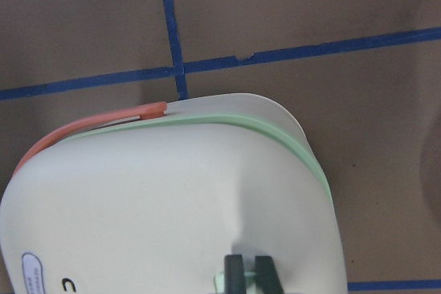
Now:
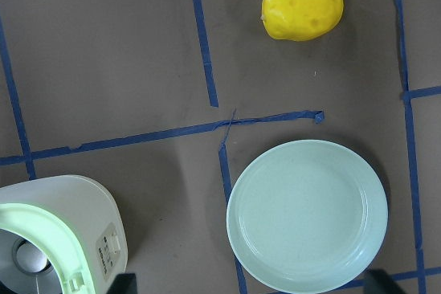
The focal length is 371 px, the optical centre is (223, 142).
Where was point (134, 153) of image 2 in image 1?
[329, 69]
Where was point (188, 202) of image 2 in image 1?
[398, 142]
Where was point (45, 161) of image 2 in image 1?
[201, 76]
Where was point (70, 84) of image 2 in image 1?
out of view
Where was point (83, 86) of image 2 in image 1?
out of view
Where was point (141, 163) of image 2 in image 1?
[337, 83]
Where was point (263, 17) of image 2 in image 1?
out of view
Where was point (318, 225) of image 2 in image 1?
out of view
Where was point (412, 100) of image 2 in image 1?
out of view
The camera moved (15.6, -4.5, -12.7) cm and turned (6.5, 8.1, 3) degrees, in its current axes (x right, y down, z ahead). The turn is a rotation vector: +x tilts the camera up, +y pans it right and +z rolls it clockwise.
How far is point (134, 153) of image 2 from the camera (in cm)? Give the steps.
Same point in image 1: (329, 69)
Lens distortion: small
Corrected for the turn = (329, 69) rotated by (-6.5, -8.1, -3) degrees = (270, 110)
Parallax in x = 270 - 134 = 136 px
Pixels from centre = 270 - 223 = 47 px
Depth = (focal length × move right - pixels from centre × move ahead) / parallax = (371 × 15.6 - 47 × (-12.7)) / 136 = (5787.6 - (-596.9)) / 136 = 6384.5 / 136 = 46.9 cm
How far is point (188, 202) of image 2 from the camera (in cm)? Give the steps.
Same point in image 1: (398, 142)
Lens distortion: small
Corrected for the turn = (398, 142) rotated by (-6.5, -8.1, -3) degrees = (339, 176)
Parallax in x = 339 - 188 = 151 px
Pixels from centre = 339 - 223 = 116 px
Depth = (focal length × move right - pixels from centre × move ahead) / parallax = (371 × 15.6 - 116 × (-12.7)) / 151 = (5787.6 - (-1473.2)) / 151 = 7260.8 / 151 = 48.1 cm
